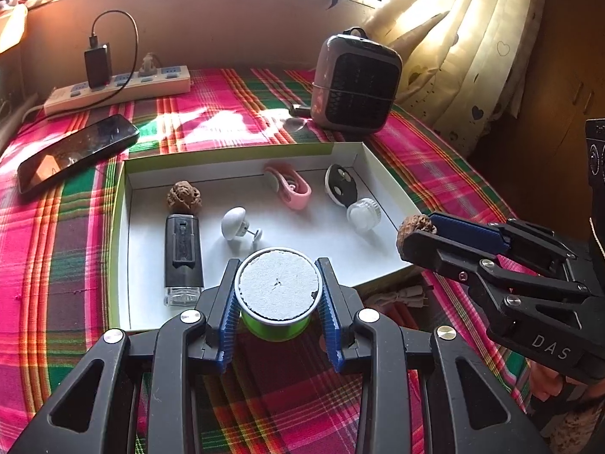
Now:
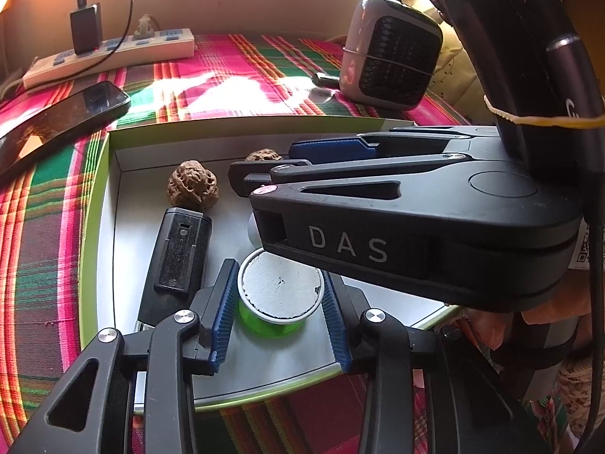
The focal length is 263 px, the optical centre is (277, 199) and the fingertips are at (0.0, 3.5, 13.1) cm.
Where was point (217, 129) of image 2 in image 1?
[205, 158]
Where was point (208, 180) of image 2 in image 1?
[194, 194]
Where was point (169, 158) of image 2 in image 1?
[169, 179]
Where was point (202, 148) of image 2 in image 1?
[194, 172]
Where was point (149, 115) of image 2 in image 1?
[154, 144]
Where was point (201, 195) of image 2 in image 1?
[189, 204]
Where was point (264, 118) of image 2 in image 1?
[244, 148]
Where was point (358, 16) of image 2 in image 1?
[323, 54]
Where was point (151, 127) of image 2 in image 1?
[155, 157]
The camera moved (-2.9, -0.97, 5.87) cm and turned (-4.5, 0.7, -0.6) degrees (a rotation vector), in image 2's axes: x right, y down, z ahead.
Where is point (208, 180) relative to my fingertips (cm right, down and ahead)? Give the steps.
Match in image 1: (194, 194)
Lens distortion: too large to triangulate
Depth ≈ 13.8 cm
Right of the camera = (x − centre x) × depth / focal length = (208 − 277) × 13.8 / 263 = -3.6 cm
Down from the camera = (y − centre y) × depth / focal length = (180 − 199) × 13.8 / 263 = -1.0 cm
From the fingertips = (right, down, depth) − fingertips = (-3.6, -1.0, 13.8) − (0.0, 3.5, 13.1) = (-3.6, -4.5, 0.7) cm
Is that point where the fingertips would close? no
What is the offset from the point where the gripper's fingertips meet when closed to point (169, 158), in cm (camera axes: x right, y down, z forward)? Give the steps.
Match in image 1: (169, 179)
Lens distortion: small
With the camera's turn undone = (169, 179) rotated by (4.5, -0.7, 0.6) degrees = (165, 157)
Disparity in x = 165 − 169 = -4 px, too small to triangulate
Depth ≈ 15.9 cm
Right of the camera ≈ -7.0 cm
Down from the camera ≈ -2.6 cm
From the fingertips = (right, down, depth) − fingertips = (-7.0, -2.6, 15.9) − (0.0, 3.5, 13.1) = (-7.0, -6.1, 2.8) cm
Is that point where the fingertips would close? no
